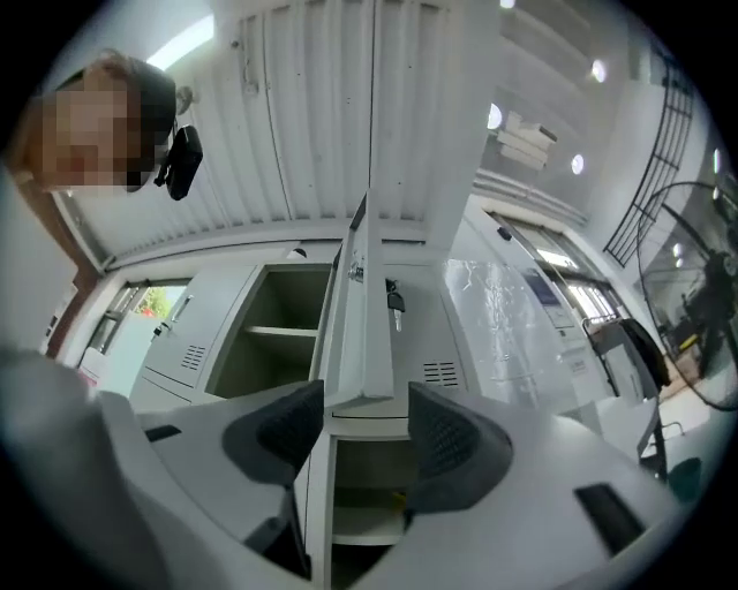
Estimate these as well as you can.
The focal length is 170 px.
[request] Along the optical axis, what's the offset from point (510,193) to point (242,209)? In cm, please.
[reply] -140 centimetres
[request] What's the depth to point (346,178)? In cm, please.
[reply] 119 centimetres
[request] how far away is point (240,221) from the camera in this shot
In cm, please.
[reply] 140 centimetres
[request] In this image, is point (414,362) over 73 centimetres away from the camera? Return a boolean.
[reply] false
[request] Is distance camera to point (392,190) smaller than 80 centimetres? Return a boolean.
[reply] false
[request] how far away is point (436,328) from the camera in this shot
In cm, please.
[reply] 39 centimetres
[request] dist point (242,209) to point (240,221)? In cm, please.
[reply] 15 centimetres
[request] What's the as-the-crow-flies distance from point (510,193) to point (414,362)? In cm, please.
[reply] 441 centimetres
